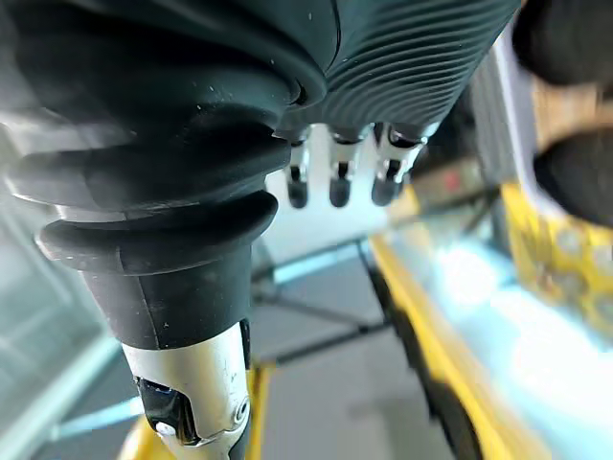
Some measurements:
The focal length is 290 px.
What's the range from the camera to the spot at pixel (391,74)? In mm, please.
About 84 mm.
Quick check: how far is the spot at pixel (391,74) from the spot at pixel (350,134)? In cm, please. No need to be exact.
About 7 cm.
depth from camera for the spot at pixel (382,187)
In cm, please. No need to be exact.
About 19 cm.
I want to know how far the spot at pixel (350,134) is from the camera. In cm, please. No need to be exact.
About 15 cm.
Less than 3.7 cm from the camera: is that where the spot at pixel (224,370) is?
No.
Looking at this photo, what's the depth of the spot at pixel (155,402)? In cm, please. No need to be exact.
About 9 cm.
